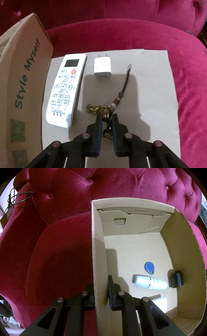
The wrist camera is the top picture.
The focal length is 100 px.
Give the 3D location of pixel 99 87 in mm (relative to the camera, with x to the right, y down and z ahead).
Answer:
(-7, 7, 166)

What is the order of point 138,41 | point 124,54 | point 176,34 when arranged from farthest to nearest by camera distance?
1. point 176,34
2. point 138,41
3. point 124,54

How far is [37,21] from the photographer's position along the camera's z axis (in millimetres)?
131

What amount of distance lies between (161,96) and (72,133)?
0.534 ft

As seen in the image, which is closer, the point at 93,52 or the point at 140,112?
the point at 140,112

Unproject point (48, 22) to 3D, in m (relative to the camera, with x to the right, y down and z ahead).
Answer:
(-0.208, -0.238, 0.276)

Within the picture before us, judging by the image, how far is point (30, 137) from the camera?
0.108m

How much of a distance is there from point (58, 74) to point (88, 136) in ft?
0.430

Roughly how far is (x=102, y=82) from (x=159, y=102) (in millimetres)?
106

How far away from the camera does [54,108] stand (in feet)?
0.450

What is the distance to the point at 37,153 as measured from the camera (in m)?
0.110

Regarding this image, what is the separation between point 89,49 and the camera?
20.4 centimetres

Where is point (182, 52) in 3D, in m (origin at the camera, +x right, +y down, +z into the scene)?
(0.210, -0.091, 0.190)

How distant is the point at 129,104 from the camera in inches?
5.95

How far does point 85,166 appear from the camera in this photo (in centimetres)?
11.3

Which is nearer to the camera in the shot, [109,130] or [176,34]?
[109,130]

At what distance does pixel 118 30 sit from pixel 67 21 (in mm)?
196

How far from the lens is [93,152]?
2.37 inches

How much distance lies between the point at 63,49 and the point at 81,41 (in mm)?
46

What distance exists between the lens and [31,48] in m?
0.129

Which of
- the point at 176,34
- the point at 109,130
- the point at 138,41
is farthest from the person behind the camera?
the point at 176,34

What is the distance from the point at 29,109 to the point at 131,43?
0.783 ft
